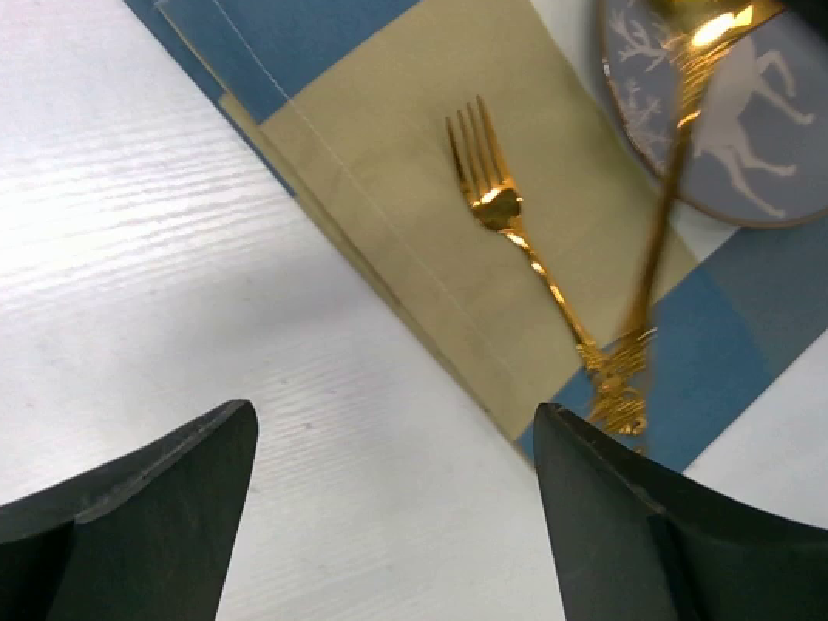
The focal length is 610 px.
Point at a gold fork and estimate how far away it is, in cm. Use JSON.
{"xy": [490, 189], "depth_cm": 29.2}
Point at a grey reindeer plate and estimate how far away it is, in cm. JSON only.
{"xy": [791, 133], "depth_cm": 33.4}
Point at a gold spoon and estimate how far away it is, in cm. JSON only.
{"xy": [706, 2], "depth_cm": 12.6}
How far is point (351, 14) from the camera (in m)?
0.264
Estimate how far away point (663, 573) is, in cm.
7.6
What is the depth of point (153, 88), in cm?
24.7
